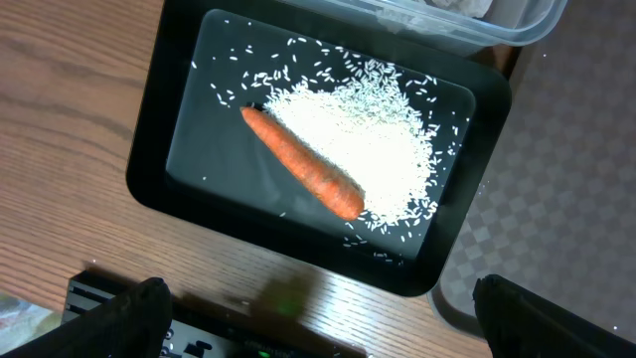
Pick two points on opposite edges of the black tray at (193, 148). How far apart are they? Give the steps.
Actual span ≈ 27.9 cm
Edges: (148, 78), (474, 191)
Span in pixels = √((474 − 148)² + (191 − 78)²) = 345 px
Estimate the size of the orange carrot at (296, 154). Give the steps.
Actual span ≈ 13.4 cm
Edges: (246, 107), (359, 213)
Span in pixels = √((359 − 246)² + (213 − 107)²) = 155 px
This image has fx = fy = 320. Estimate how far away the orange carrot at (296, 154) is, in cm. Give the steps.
Distance = focal length × actual span ÷ span in pixels = 320 × 13.4 ÷ 155 = 27.7 cm
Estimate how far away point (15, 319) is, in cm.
34.5
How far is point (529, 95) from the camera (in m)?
0.26
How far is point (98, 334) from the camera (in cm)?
6.8
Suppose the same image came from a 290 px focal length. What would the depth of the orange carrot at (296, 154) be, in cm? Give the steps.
Distance = focal length × actual span ÷ span in pixels = 290 × 13.4 ÷ 155 = 25.1 cm
